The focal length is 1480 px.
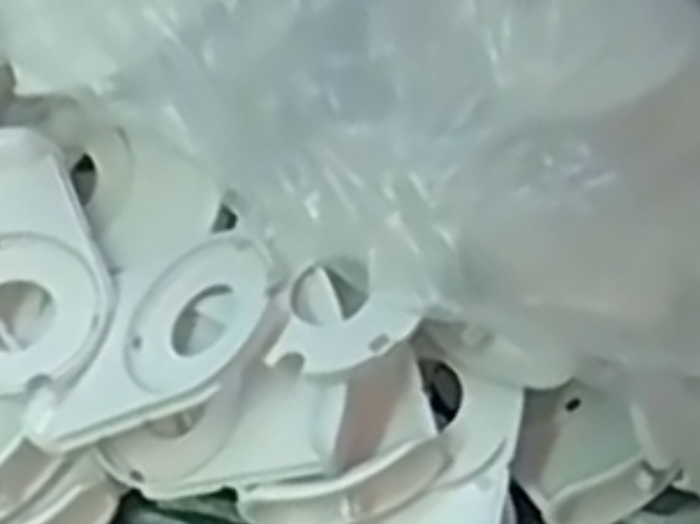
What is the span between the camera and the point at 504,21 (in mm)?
382

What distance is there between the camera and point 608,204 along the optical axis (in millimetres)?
370

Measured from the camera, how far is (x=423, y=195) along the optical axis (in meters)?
0.370

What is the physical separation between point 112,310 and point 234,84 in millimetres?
84

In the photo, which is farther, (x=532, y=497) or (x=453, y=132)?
(x=532, y=497)

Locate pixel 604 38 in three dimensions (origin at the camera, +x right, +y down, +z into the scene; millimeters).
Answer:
(67, -59, 389)

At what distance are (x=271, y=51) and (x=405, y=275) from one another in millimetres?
74

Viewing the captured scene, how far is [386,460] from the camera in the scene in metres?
0.402

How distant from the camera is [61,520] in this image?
44.1 centimetres

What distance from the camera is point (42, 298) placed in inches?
17.67

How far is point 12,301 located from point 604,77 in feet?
0.619

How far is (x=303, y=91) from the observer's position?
1.278 feet

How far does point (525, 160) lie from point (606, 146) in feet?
0.075

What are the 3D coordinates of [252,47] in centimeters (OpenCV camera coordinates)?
(-2.6, -5.7, 40.0)

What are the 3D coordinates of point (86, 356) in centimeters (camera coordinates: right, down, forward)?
(-7.6, 2.7, 43.4)

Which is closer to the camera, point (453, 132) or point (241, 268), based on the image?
point (453, 132)

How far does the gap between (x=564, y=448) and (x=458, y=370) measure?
42 mm

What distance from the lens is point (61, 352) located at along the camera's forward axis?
0.434 metres

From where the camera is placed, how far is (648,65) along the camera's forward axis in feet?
1.284

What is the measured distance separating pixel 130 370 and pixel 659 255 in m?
0.151
